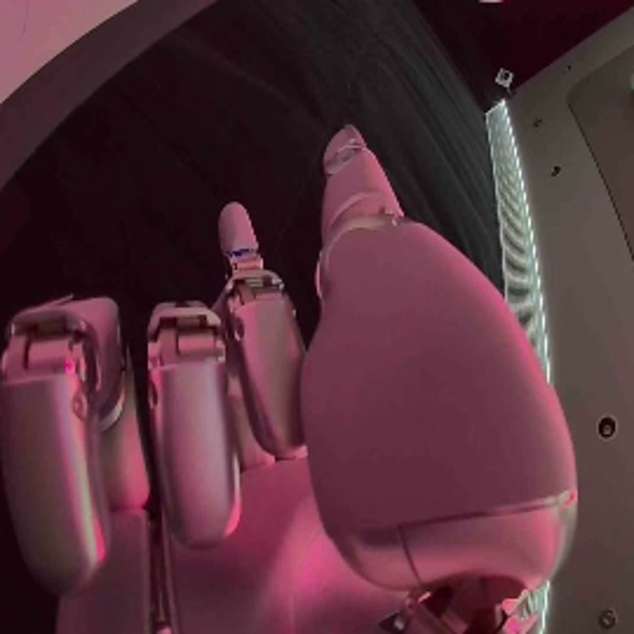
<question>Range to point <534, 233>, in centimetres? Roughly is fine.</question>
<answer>159 centimetres</answer>
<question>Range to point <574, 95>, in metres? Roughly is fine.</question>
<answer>1.59 metres</answer>
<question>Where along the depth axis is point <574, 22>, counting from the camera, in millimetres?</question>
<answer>1585 millimetres</answer>
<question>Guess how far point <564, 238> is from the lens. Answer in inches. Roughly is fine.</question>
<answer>55 inches</answer>
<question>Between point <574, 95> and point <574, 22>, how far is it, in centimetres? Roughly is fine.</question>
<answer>67 centimetres</answer>
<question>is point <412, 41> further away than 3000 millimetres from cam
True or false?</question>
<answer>false</answer>
